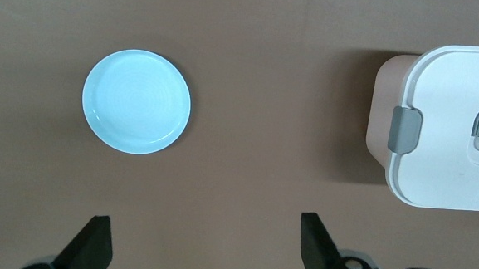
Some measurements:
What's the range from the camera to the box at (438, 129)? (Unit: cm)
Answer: 43.9 cm
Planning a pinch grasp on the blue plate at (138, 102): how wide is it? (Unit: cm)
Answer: 18.7 cm
